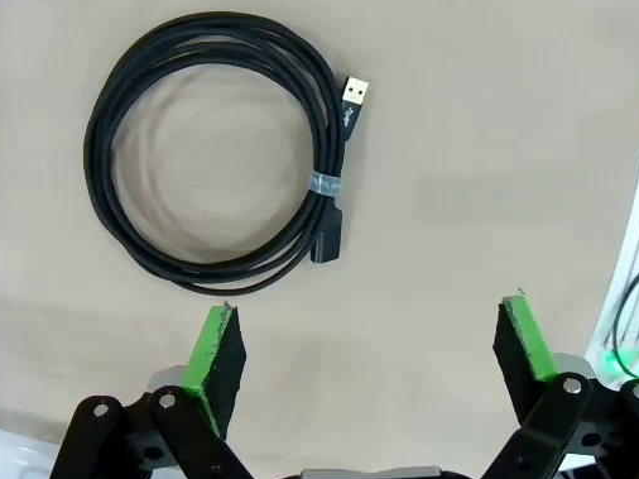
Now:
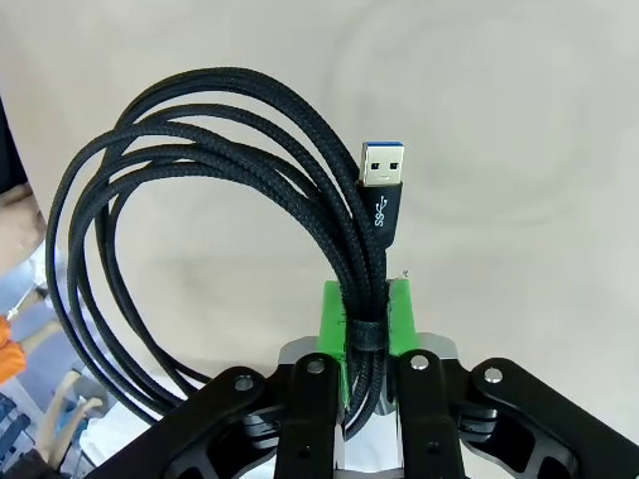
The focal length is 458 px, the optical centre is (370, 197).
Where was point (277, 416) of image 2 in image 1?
on the gripper
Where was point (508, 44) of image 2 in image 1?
[404, 123]
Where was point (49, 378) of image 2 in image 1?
out of view
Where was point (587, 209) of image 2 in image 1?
[457, 299]
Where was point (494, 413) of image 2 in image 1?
on the gripper
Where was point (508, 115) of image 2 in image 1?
[390, 196]
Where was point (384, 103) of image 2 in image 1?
[263, 163]
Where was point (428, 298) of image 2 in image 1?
[279, 379]
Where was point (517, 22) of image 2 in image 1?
[418, 102]
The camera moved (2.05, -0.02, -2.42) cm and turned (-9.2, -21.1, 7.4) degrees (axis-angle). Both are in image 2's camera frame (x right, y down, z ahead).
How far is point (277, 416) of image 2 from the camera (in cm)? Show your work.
Same point in image 1: it moves with the camera, so can't triangulate
Depth by eye ≈ 9.6 cm
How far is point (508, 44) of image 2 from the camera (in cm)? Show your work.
Same point in image 1: (404, 123)
Lens distortion: too large to triangulate
Depth by eye ≈ 24.5 cm
